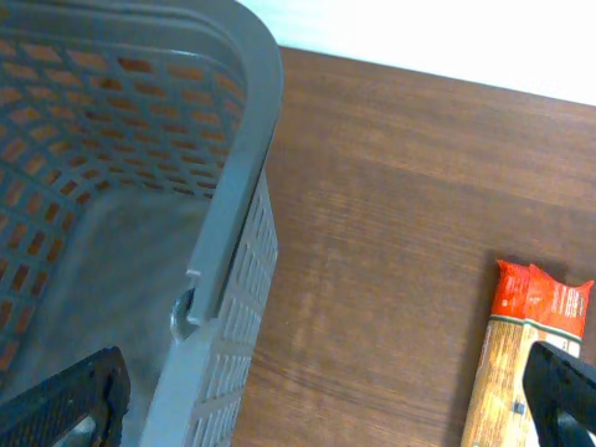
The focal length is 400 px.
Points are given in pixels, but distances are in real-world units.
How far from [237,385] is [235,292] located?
133 millimetres

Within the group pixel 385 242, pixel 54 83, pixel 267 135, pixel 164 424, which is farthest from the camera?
pixel 385 242

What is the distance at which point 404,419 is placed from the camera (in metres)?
0.389

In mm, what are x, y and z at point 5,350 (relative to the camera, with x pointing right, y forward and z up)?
(-276, 402, -121)

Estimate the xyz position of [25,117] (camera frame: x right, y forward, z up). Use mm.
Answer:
(-232, 360, 91)

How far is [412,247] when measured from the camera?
0.449m

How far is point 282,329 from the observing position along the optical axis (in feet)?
1.434

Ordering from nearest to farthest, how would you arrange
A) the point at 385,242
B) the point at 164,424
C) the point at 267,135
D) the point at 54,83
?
the point at 164,424 → the point at 267,135 → the point at 54,83 → the point at 385,242

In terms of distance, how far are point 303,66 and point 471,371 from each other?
0.437m

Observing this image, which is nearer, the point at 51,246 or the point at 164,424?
the point at 164,424

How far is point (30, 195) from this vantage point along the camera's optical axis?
1.308 feet

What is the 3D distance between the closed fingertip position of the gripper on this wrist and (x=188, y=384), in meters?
0.090

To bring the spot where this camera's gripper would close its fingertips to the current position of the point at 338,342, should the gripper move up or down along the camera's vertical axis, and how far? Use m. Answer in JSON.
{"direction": "down", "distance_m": 0.091}

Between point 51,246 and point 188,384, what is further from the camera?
point 51,246

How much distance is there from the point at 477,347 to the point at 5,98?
1.577ft

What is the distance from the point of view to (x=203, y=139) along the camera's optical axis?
1.117ft

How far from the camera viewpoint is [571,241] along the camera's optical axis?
0.427m

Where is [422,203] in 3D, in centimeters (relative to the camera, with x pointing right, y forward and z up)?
(14.8, 46.7, 2.4)

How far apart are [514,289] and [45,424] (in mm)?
411

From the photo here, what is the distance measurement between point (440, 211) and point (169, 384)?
37.6 cm

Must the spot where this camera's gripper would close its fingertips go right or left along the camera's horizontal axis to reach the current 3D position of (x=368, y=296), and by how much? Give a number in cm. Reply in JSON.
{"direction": "right", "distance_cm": 7.1}

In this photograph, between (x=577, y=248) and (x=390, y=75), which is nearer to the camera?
(x=577, y=248)

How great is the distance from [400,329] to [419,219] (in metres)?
0.129

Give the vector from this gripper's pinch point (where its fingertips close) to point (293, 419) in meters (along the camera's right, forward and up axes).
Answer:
(-0.010, 0.309, -0.162)

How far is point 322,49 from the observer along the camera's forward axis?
56.1 cm

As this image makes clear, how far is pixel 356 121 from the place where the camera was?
518mm

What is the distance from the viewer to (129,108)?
12.85 inches
